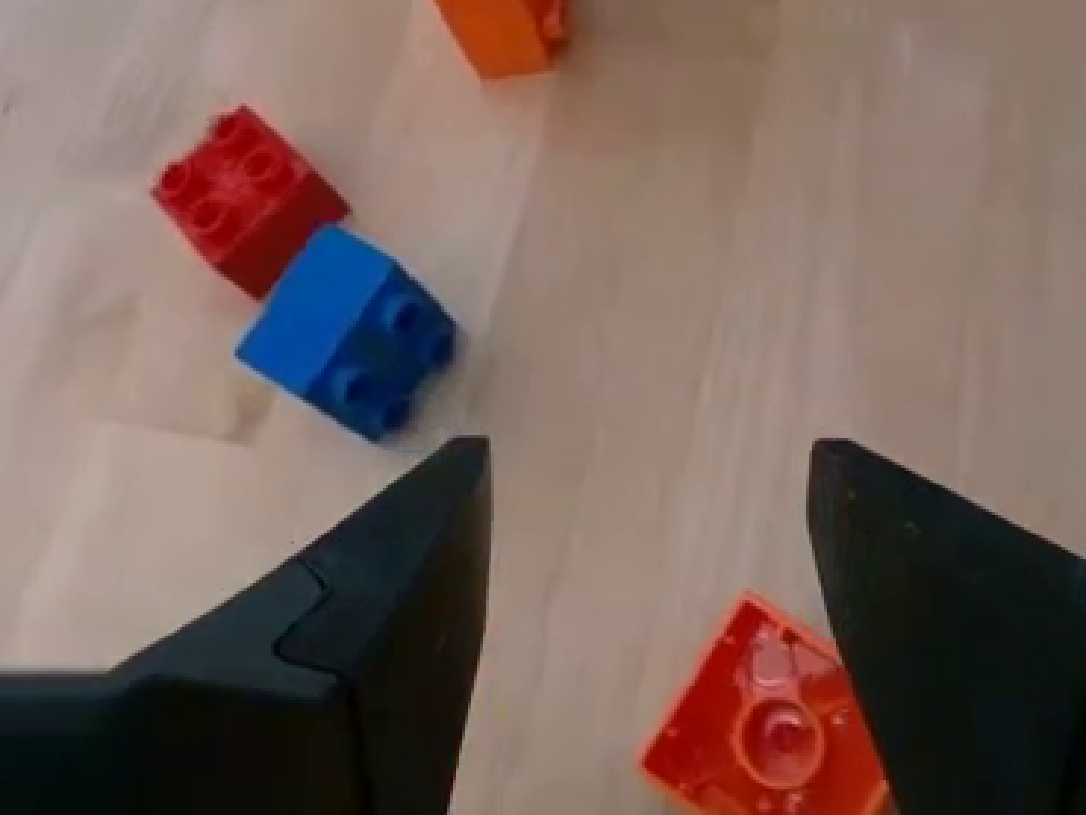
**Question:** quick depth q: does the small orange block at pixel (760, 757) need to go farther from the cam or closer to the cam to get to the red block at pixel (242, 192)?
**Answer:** farther

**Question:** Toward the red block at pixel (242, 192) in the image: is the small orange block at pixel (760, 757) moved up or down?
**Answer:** up

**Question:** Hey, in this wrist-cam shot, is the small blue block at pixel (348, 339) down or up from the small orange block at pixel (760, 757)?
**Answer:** up

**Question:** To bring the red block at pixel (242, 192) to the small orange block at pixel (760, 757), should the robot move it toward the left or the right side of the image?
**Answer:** right

